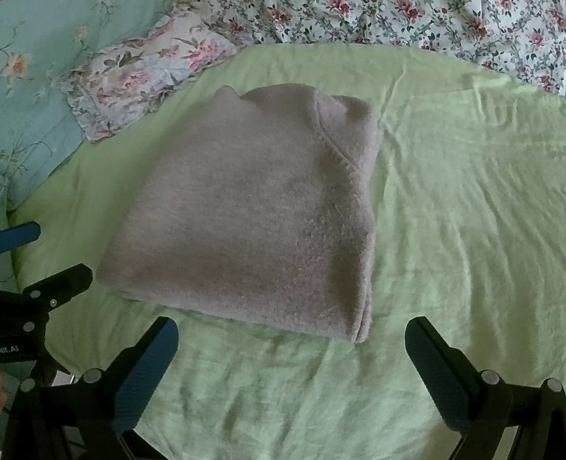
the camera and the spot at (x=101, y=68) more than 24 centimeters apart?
Yes

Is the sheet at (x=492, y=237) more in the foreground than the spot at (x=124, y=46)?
Yes

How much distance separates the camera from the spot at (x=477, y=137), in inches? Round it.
Around 11 inches

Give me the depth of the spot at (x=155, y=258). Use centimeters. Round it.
Around 20 centimeters

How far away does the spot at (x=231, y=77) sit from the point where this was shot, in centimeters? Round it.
Around 49 centimeters

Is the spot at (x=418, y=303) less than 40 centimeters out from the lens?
Yes

